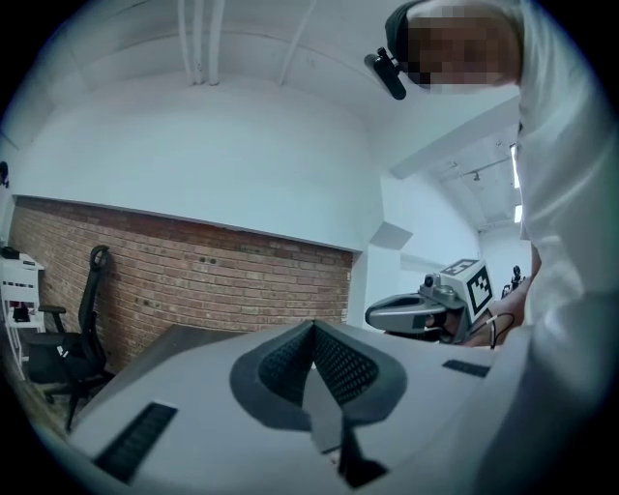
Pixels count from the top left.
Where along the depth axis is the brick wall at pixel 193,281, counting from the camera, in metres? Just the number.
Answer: 0.777
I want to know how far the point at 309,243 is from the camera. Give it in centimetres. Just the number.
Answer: 111.1
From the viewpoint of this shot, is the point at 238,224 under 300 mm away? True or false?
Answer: false
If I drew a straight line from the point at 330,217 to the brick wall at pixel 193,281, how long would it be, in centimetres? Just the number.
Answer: 103.4
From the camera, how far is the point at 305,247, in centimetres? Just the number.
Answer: 109.7
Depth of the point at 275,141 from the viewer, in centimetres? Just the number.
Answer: 96.1
